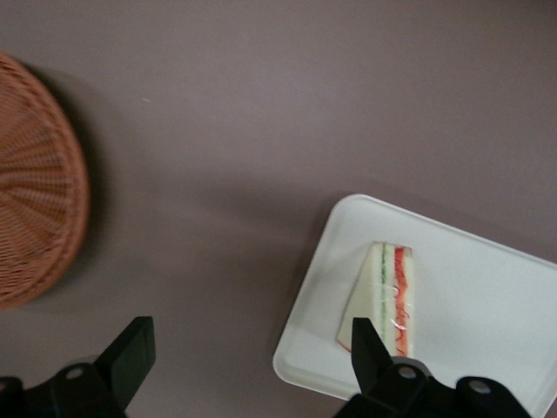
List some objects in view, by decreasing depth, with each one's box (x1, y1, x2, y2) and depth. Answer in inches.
white rectangular tray: [273, 195, 557, 418]; 16.8 in
brown wicker basket: [0, 53, 89, 309]; 15.1 in
wrapped sandwich: [337, 242, 414, 357]; 14.5 in

